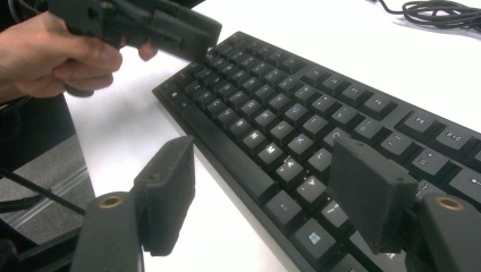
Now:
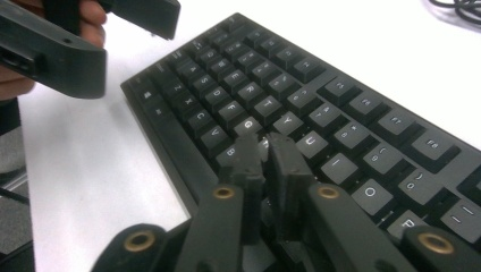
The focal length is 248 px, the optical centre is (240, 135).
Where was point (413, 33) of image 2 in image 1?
[374, 34]
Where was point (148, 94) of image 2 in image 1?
[174, 94]
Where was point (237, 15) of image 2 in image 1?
[239, 32]
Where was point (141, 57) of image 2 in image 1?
[164, 71]
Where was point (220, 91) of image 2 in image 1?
[229, 85]
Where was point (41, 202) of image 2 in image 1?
[99, 177]
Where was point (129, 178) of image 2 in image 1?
hidden
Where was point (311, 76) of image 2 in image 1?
[295, 69]
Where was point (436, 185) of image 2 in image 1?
[378, 125]
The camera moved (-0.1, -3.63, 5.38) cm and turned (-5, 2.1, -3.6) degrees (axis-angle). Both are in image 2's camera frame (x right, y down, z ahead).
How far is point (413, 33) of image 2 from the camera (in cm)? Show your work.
Match in image 1: (374, 34)
Lens distortion: small
With the camera's turn undone = (374, 34) rotated by (5, -2.1, 3.6) degrees = (374, 19)
Disparity in x = 374 - 413 = -39 px
Pixels from centre = 374 - 240 = 134 px
Depth = (focal length * move right - pixels from centre * move ahead) / disparity = (248 * (-0.1) - 134 * 5.38) / (-39) = (-24.8 - 720.92) / (-39) = -745.72 / (-39) = 19.1 cm
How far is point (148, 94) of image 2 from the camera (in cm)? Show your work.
Match in image 1: (174, 94)
Lens distortion: small
With the camera's turn undone = (174, 94) rotated by (5, -2.1, 3.6) degrees = (166, 66)
Disparity in y = 66 - 94 = -28 px
Pixels from centre = 66 - 135 = -69 px
Depth = (focal length * move down - pixels from centre * move ahead) / disparity = (248 * (-3.63) - (-69) * 5.38) / (-28) = (-900.24 - (-371.22)) / (-28) = -529.02 / (-28) = 18.9 cm
